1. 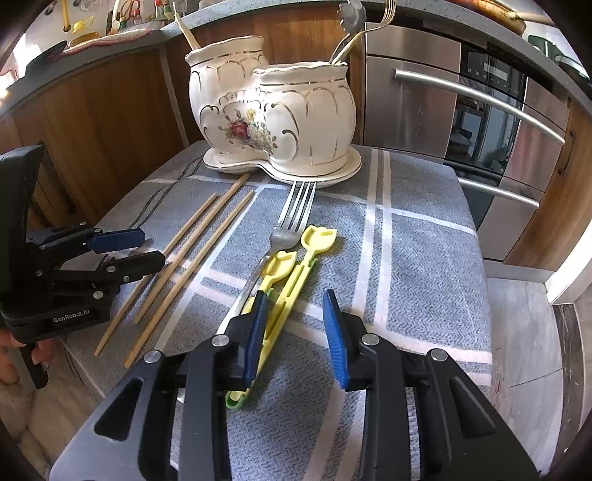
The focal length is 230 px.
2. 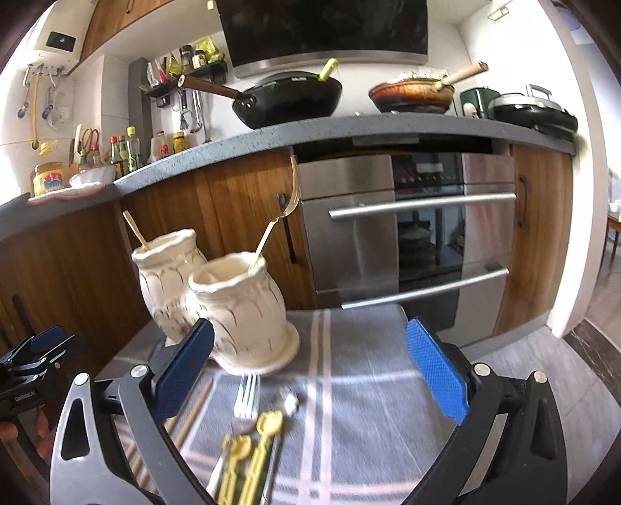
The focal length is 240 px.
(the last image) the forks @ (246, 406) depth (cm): 19.0
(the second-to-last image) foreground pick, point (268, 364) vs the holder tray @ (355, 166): point (268, 364)
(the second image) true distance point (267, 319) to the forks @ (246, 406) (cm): 9.2
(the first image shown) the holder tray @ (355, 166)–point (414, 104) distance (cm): 32.6
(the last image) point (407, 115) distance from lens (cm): 39.2
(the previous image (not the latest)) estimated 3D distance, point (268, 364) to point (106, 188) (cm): 46.4
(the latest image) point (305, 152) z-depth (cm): 47.3
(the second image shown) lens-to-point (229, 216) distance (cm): 49.3
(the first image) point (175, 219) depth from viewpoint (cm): 20.7
